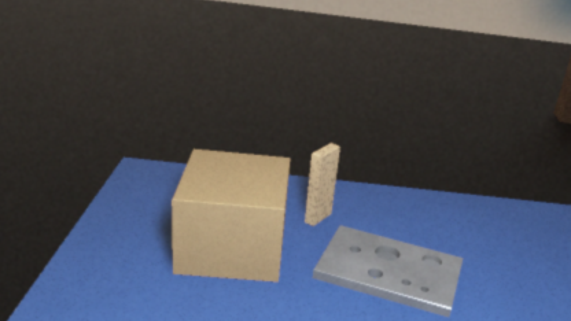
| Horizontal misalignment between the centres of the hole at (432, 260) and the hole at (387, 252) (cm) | 4 cm |
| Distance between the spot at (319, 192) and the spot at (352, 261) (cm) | 8 cm |
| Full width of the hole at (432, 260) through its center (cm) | 2 cm |
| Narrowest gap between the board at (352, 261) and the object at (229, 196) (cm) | 3 cm |
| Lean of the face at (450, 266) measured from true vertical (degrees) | 90 deg |
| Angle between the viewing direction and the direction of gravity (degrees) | 62 deg |
